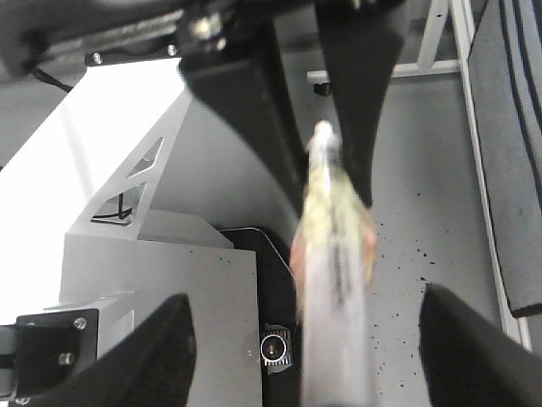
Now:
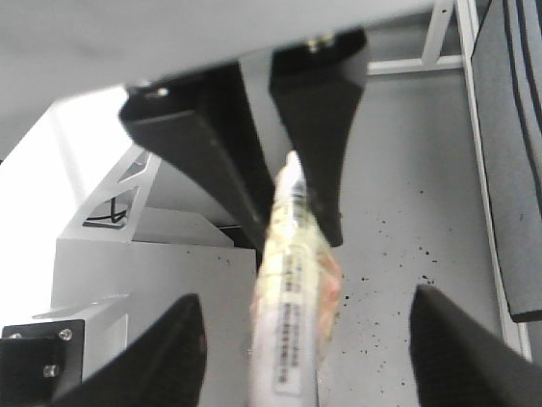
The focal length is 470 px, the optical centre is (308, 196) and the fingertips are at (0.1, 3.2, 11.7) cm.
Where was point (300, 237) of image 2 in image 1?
[339, 192]
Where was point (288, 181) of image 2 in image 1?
[322, 144]
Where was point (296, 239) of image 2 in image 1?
[335, 193]
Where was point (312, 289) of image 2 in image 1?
[354, 237]
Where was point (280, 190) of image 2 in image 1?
[315, 153]
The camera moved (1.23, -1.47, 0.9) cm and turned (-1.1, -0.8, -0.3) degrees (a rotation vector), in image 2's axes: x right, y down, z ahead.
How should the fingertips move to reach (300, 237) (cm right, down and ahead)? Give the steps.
In image 1: (339, 192)
Lens distortion: small
Without the rotation = (339, 192) rotated by (1.1, 0.8, 0.3) degrees = (346, 183)
Parallax in y = 183 - 237 = -54 px
Pixels from centre = 183 - 196 = -13 px
Depth = (focal length * move down - pixels from centre * move ahead) / parallax = (470 * (-1.47) - (-13) * 0.9) / (-54) = (-690.9 - (-11.7)) / (-54) = -679.2 / (-54) = 12.6 cm
Right of the camera = (x - centre x) * depth / focal length = (300 - 308) * 12.6 / 470 = -0.2 cm
Down from the camera = (y - centre y) * depth / focal length = (237 - 196) * 12.6 / 470 = 1.1 cm
Offset = (right, down, depth) - fingertips = (-0.2, 1.1, 12.6) - (0.1, 3.2, 11.7) = (-0.3, -2.1, 0.9) cm
If I closed now, would that point be between the fingertips? no
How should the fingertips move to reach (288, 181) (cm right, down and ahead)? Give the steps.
In image 1: (322, 144)
Lens distortion: small
Without the rotation = (322, 144) rotated by (1.1, 0.8, 0.3) degrees = (329, 135)
Parallax in y = 135 - 181 = -46 px
Pixels from centre = 135 - 196 = -61 px
Depth = (focal length * move down - pixels from centre * move ahead) / parallax = (470 * (-1.47) - (-61) * 0.9) / (-46) = (-690.9 - (-54.9)) / (-46) = -636 / (-46) = 13.8 cm
Right of the camera = (x - centre x) * depth / focal length = (288 - 308) * 13.8 / 470 = -0.6 cm
Down from the camera = (y - centre y) * depth / focal length = (181 - 196) * 13.8 / 470 = -0.4 cm
Offset = (right, down, depth) - fingertips = (-0.6, -0.4, 13.8) - (0.1, 3.2, 11.7) = (-0.7, -3.6, 2.1) cm
If I closed now, would that point be between the fingertips? no
